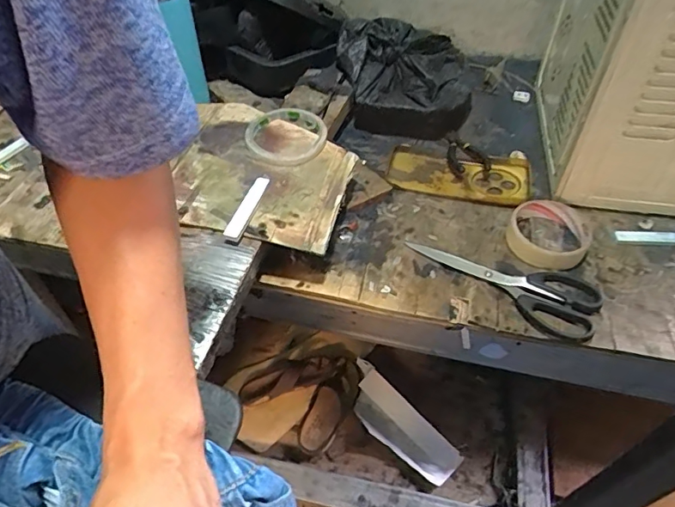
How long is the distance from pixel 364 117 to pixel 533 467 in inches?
36.55

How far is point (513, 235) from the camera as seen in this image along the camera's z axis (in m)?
0.533

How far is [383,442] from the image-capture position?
118.6 cm

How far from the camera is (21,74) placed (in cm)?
23.2

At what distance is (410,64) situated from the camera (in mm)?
639

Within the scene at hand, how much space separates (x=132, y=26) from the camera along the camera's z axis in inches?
9.26

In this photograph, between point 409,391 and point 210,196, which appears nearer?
point 210,196

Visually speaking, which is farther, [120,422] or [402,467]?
[402,467]

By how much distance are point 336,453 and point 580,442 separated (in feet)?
1.889

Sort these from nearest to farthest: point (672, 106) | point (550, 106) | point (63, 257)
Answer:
1. point (672, 106)
2. point (63, 257)
3. point (550, 106)

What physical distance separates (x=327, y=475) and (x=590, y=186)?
33.95 inches

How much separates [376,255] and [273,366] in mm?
845

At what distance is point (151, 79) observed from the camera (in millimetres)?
256

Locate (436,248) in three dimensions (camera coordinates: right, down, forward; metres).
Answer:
(0.106, -0.005, 0.525)

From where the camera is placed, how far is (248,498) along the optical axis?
32.1 centimetres

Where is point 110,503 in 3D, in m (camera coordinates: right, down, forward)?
(-0.121, 0.134, 0.263)

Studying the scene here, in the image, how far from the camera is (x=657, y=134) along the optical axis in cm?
49.5

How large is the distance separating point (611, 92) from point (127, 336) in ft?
1.569

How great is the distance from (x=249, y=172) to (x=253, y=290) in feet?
0.401

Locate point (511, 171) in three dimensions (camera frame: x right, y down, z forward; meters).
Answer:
(0.209, -0.099, 0.592)

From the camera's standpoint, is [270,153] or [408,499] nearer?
[270,153]

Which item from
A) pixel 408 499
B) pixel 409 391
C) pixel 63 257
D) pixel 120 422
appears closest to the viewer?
pixel 120 422

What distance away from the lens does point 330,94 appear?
2.028 feet
